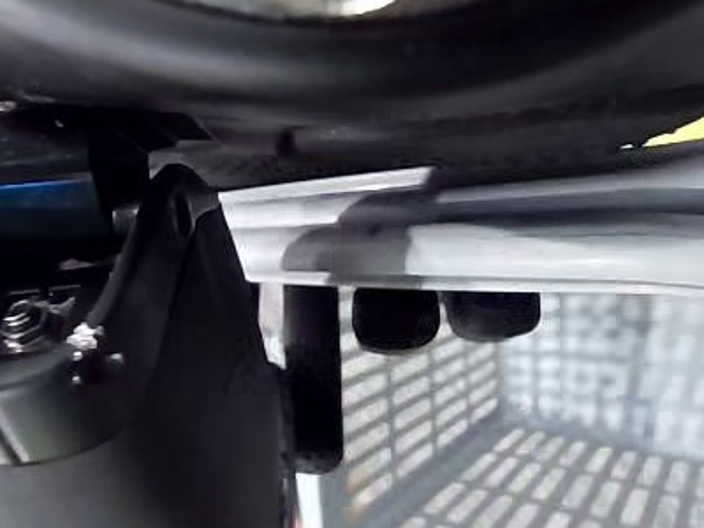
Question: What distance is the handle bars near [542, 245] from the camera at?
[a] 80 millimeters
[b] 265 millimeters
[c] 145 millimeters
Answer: a

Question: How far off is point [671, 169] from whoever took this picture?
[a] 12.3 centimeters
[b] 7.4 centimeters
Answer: b

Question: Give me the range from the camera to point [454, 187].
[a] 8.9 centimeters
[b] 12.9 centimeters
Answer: a

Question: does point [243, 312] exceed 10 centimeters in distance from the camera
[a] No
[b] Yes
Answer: a

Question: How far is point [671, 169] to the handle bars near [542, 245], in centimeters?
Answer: 1.8 centimeters

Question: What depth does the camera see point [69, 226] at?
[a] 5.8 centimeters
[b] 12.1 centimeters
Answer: a

